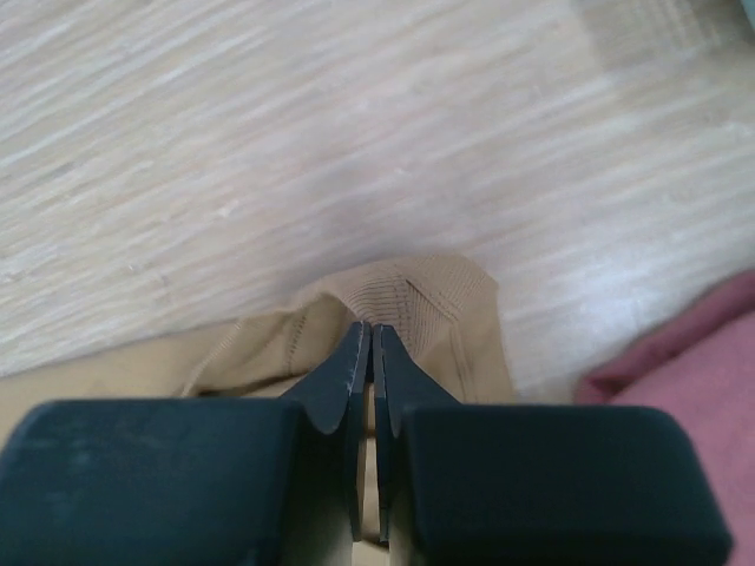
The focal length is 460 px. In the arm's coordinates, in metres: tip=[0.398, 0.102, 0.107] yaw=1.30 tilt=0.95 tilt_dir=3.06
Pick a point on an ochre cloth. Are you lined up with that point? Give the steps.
Ochre cloth: at (437, 300)
Going straight down, the gripper lands at: (417, 326)
Gap right in the picture ~ 0.013 m
Gap up in the picture ~ 0.012 m
Picture right, in the arm's axes = (cos(yaw), sin(yaw)) = (cos(1.30), sin(1.30)) = (0.267, 0.964)
Picture up, in the arm's axes = (-sin(yaw), cos(yaw)) = (-0.964, 0.267)
Move = gap right * picture right + gap up * picture up = 0.013 * (0.267, 0.964) + 0.012 * (-0.964, 0.267) = (-0.008, 0.016) m
Goal = tip + move = (0.398, 0.102) + (-0.008, 0.016) = (0.390, 0.118) m
Distance to move = sqrt((-0.008)**2 + 0.016**2) = 0.018 m
Lined up (within 0.02 m)? 0.018 < 0.02, so yes
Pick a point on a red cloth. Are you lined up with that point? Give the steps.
Red cloth: at (690, 370)
Going straight down, the gripper lands at: (417, 326)
Gap right in the picture ~ 0.110 m
Gap up in the picture ~ -0.014 m
Picture right, in the arm's axes = (cos(yaw), sin(yaw)) = (cos(1.30), sin(1.30)) = (0.267, 0.964)
Picture up, in the arm's axes = (-sin(yaw), cos(yaw)) = (-0.964, 0.267)
Move = gap right * picture right + gap up * picture up = 0.110 * (0.267, 0.964) + (-0.014) * (-0.964, 0.267) = (0.043, 0.102) m
Goal = tip + move = (0.398, 0.102) + (0.043, 0.102) = (0.441, 0.204) m
Distance to move = sqrt(0.043**2 + 0.102**2) = 0.111 m
Lined up (within 0.02 m)? 0.111 >= 0.02, so no
